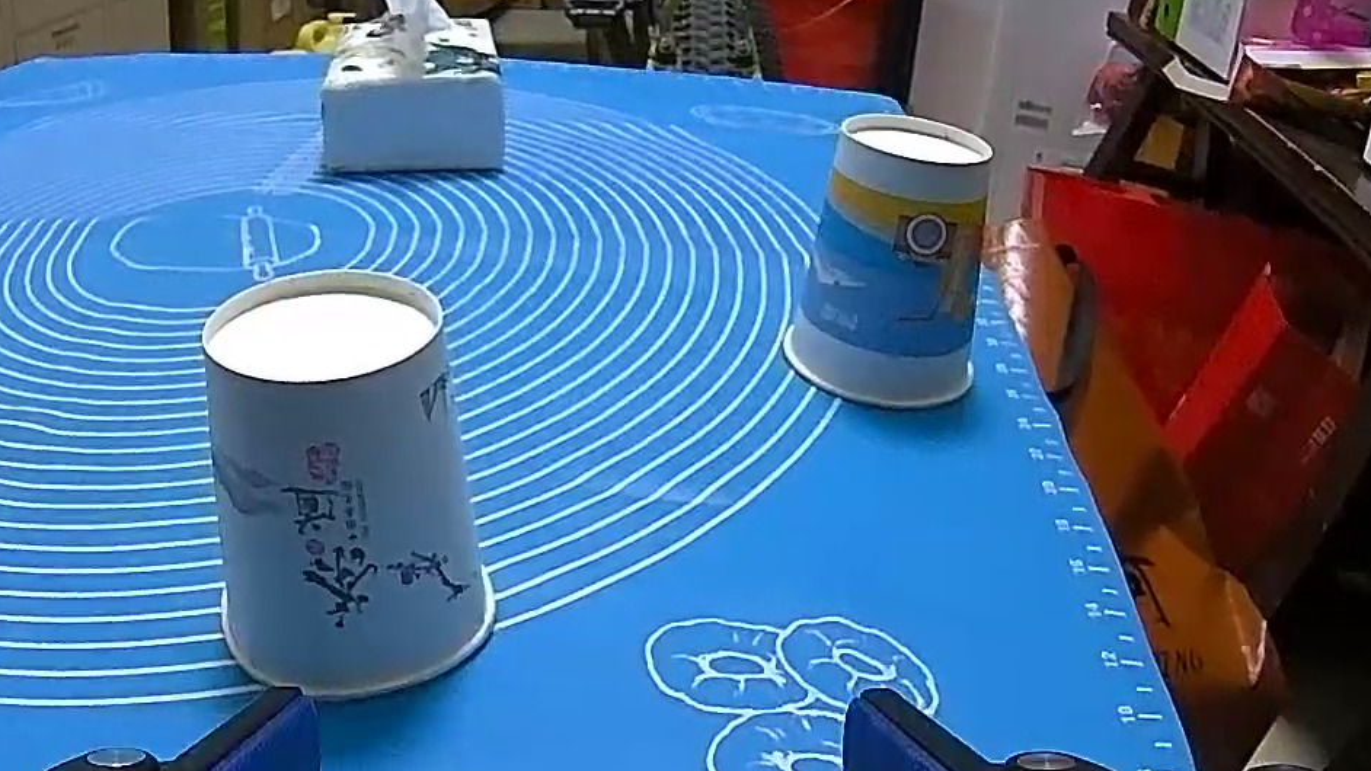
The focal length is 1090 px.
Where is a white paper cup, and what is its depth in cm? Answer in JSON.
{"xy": [354, 581], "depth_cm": 22.0}
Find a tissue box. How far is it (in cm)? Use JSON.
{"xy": [386, 115], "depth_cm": 49.5}
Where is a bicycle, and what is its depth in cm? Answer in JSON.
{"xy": [693, 16], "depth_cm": 85.7}
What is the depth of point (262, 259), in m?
0.42
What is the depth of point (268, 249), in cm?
43.4
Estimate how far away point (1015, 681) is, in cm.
24.7
